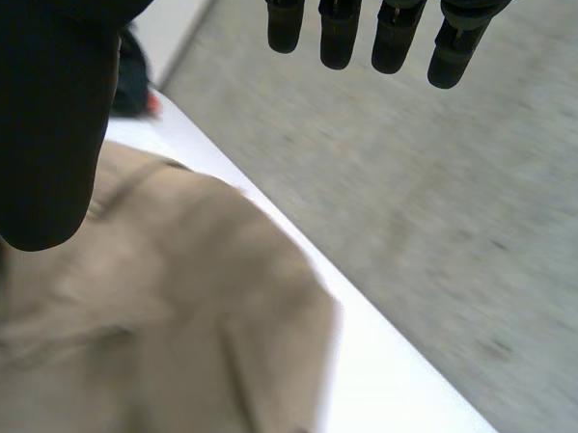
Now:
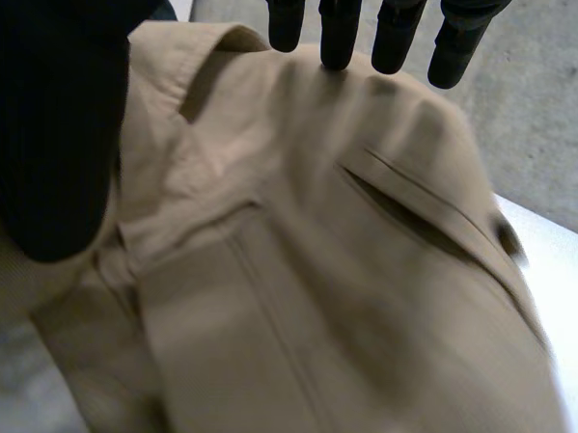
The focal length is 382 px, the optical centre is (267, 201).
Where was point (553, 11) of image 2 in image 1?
[460, 181]
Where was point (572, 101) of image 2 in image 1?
[460, 259]
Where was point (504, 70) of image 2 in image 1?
[416, 215]
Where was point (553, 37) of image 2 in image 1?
[456, 201]
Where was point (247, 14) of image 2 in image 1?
[221, 85]
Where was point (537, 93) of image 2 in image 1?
[437, 243]
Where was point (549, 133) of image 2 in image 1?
[438, 280]
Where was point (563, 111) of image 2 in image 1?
[451, 265]
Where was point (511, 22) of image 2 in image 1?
[429, 178]
